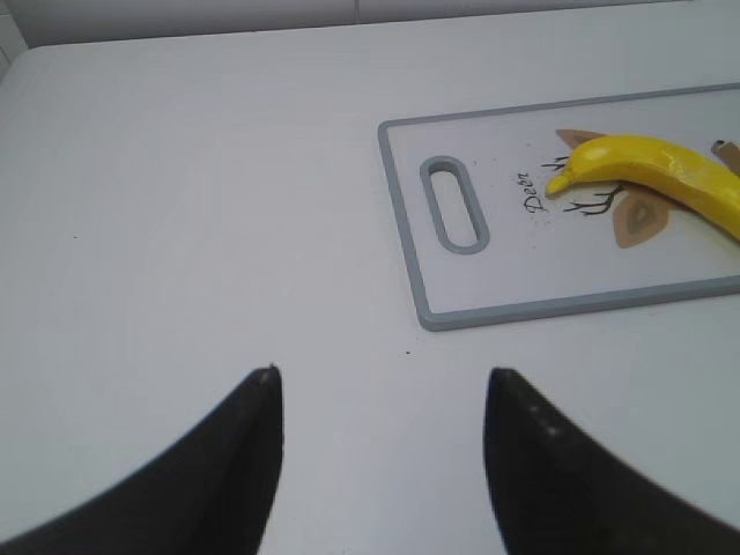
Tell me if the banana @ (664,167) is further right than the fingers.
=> yes
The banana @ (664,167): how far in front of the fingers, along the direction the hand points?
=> 331mm
